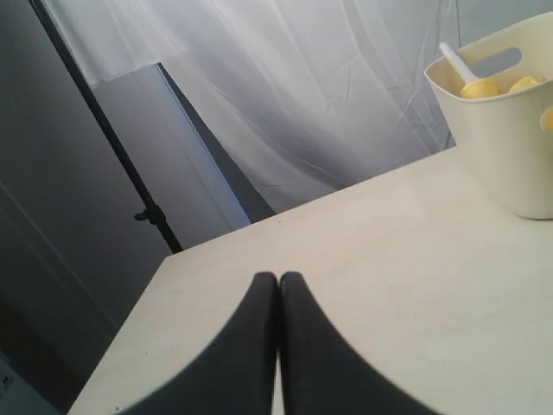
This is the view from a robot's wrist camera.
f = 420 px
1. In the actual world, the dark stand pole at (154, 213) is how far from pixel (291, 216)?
Roughly 31.5 cm.
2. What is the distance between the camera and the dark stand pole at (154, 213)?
Roughly 86.1 cm.
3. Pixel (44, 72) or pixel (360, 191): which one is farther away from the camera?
Pixel (44, 72).
